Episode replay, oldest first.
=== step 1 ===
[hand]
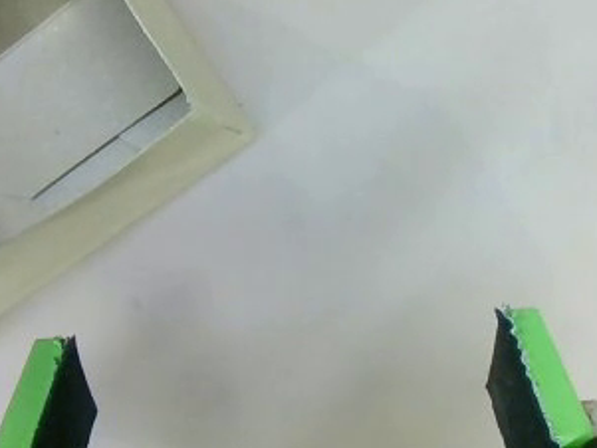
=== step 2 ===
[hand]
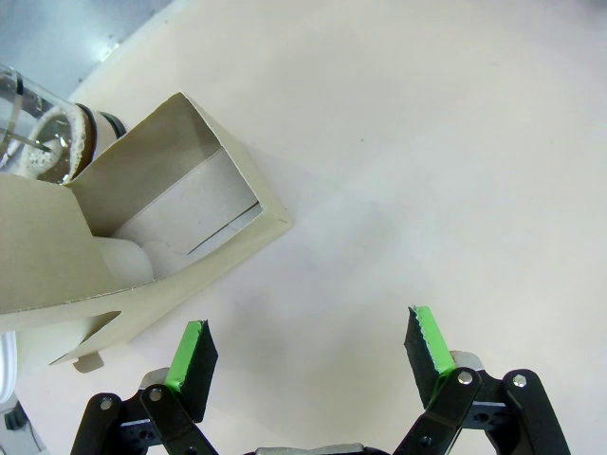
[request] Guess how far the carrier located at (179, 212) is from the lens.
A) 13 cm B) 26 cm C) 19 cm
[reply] B)
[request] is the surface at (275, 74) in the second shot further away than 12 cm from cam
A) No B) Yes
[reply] B)
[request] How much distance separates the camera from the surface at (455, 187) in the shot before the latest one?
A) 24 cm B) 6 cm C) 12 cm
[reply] A)
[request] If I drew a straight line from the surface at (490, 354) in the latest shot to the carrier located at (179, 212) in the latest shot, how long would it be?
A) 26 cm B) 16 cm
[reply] A)
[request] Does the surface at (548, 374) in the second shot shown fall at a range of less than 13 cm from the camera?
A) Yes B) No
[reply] B)
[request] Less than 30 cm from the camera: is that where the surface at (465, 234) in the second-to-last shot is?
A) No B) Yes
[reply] B)
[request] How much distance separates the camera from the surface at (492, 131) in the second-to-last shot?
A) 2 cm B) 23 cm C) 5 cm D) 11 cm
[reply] B)
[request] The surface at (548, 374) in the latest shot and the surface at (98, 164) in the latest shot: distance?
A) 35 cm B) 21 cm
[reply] A)
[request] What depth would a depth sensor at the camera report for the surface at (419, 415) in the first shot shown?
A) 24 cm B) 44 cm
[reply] A)
